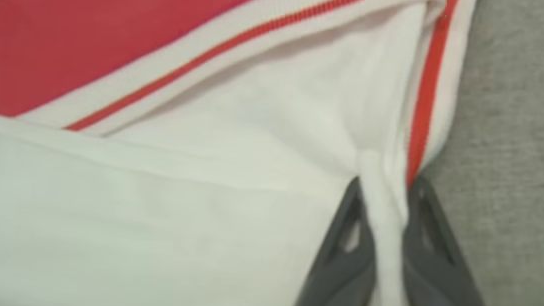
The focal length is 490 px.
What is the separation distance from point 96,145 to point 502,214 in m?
0.099

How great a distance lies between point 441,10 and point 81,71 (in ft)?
0.322

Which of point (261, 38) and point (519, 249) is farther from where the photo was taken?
point (261, 38)

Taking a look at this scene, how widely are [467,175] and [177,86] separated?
0.076 meters

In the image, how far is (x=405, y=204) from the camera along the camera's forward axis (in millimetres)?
86

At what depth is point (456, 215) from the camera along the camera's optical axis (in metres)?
0.097

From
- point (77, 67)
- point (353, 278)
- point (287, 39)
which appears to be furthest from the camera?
point (77, 67)

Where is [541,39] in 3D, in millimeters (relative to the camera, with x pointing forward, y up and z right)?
(110, 29, 65)

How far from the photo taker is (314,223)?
10.5 centimetres

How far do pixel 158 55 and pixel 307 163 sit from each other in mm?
54

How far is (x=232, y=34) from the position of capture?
133mm

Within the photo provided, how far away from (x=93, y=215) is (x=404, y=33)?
0.276 ft

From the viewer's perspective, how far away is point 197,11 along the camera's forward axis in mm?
143

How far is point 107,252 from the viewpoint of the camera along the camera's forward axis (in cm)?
11.9

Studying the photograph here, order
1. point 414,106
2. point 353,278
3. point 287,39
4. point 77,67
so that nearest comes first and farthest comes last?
point 353,278
point 414,106
point 287,39
point 77,67

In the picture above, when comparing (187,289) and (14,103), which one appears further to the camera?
(14,103)

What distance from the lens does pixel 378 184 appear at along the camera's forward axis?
90mm

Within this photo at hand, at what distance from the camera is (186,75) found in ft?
0.438

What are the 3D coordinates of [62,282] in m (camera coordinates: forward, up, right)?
(0.119, -0.028, -0.045)

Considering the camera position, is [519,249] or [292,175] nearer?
[519,249]

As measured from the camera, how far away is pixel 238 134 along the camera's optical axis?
124 millimetres

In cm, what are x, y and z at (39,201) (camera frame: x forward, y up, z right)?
(12.9, -1.1, -5.3)

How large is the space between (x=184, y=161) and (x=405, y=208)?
5.9 centimetres
